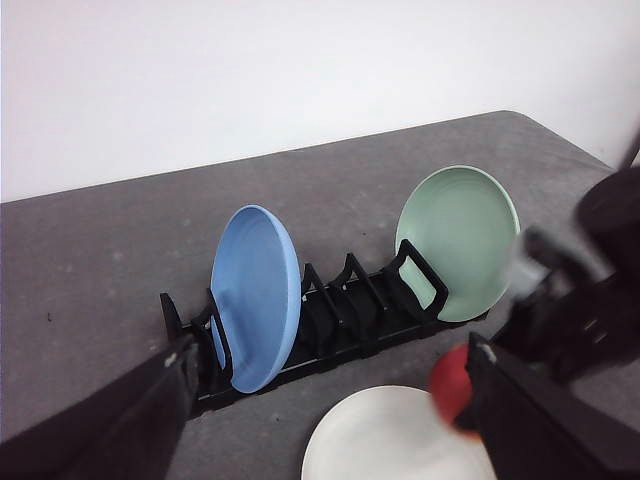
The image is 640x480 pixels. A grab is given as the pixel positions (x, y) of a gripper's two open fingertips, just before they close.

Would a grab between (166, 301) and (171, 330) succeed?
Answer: No

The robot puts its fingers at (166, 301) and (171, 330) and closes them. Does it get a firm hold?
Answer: No

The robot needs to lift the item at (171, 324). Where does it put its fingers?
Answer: [[157, 328], [190, 319]]

